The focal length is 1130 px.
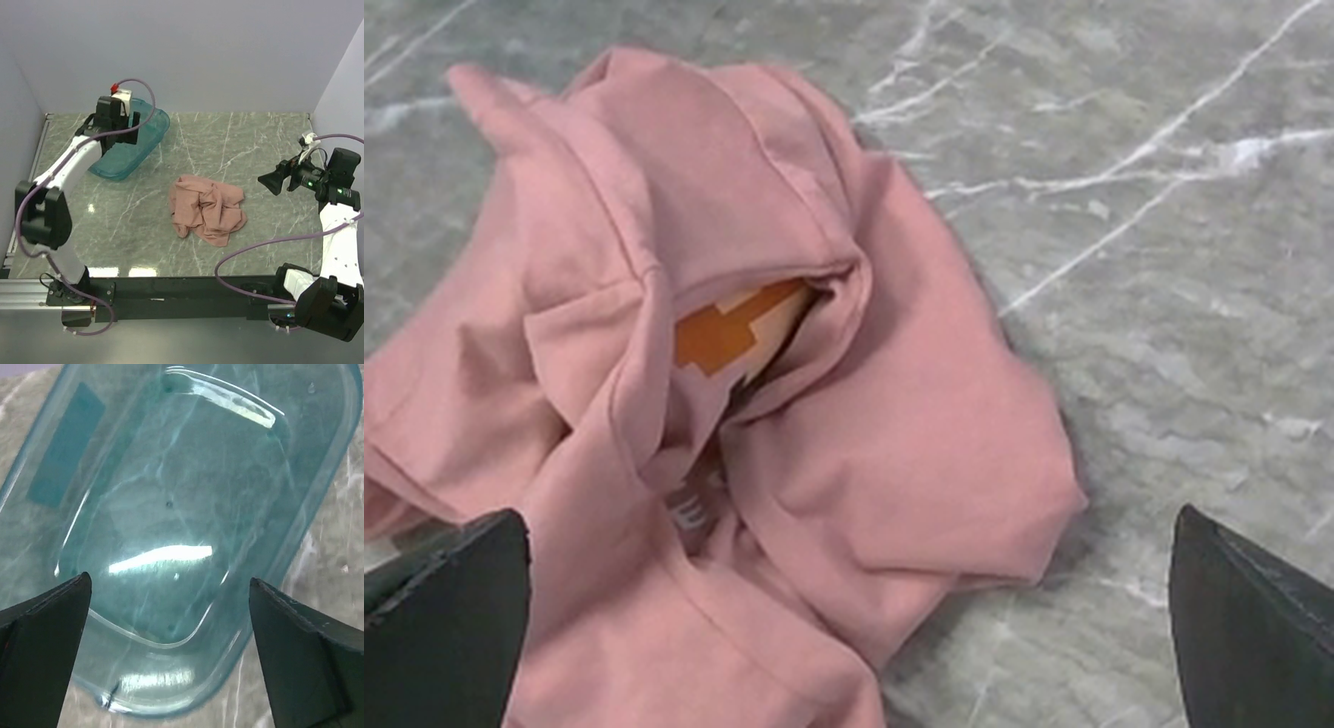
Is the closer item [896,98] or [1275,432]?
[1275,432]

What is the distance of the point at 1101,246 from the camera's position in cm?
40.2

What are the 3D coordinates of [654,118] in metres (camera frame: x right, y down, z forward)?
(-0.066, -0.083, 0.386)

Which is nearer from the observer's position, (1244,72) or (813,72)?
(1244,72)

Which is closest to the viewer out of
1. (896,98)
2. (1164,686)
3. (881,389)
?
(1164,686)

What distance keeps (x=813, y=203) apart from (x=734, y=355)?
0.063 m

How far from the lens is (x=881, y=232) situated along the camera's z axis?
0.421m

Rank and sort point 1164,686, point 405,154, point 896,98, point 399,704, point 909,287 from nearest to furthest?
point 399,704
point 1164,686
point 909,287
point 896,98
point 405,154

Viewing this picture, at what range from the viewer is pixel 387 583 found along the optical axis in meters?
0.117

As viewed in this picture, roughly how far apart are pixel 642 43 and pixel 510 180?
0.523ft

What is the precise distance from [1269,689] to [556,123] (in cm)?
31.5

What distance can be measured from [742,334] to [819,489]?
57 mm

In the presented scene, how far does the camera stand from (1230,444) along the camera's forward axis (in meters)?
0.363

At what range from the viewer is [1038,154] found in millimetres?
423

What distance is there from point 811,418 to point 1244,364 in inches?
5.75

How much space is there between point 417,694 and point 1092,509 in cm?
28.3

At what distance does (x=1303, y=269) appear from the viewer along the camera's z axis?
0.377 m

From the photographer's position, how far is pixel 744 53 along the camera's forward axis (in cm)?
48.4

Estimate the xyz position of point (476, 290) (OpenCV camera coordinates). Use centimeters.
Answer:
(-12.6, -2.5, 38.3)

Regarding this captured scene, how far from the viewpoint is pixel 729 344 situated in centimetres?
36.3

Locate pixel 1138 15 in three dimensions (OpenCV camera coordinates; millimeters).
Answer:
(112, -134, 434)

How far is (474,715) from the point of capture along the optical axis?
0.130 metres
